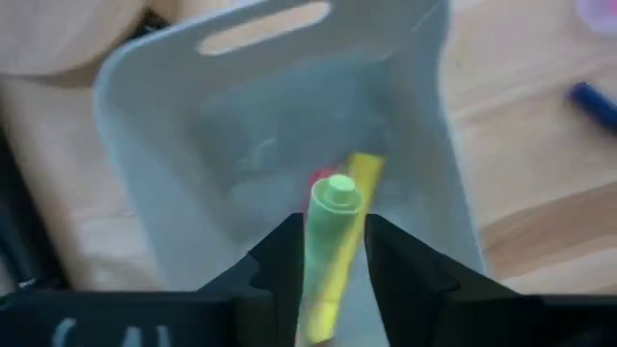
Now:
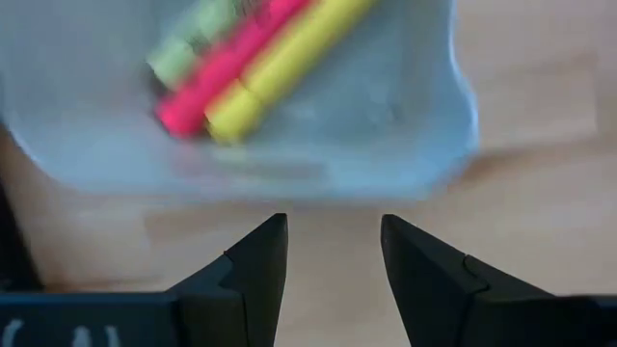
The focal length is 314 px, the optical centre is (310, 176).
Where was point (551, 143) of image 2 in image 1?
out of view
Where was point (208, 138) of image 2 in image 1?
out of view
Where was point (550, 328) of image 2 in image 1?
on the gripper
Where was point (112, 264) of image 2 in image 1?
out of view
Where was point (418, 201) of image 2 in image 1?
out of view
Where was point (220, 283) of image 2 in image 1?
on the gripper
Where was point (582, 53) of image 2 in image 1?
out of view
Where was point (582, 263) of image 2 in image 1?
out of view
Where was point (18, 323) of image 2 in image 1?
on the gripper
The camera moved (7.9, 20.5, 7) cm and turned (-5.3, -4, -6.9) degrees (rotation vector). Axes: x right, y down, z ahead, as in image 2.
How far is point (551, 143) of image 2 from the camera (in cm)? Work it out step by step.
In image 1: out of view, so can't triangulate
Depth by eye ≈ 15.8 cm
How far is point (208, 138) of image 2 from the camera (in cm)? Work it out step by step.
In image 1: out of view, so can't triangulate
Depth by eye ≈ 16.6 cm
